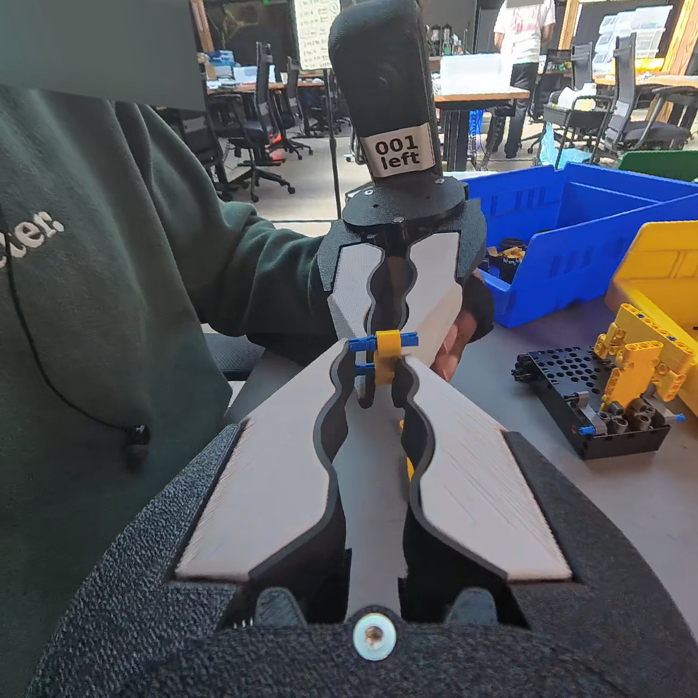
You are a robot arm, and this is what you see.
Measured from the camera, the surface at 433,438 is 0.09 m away.
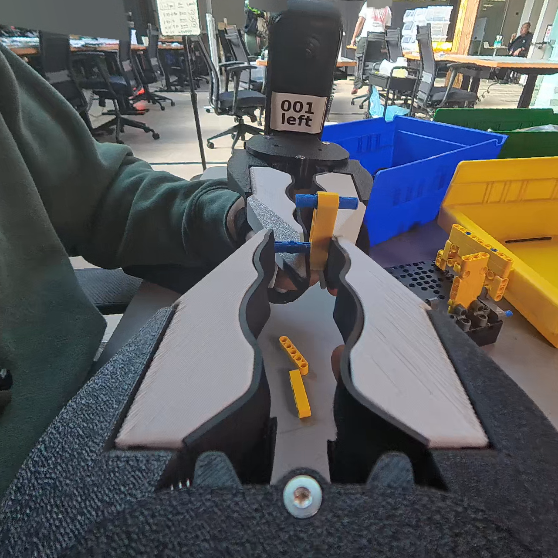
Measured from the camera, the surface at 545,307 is 0.26 m away.
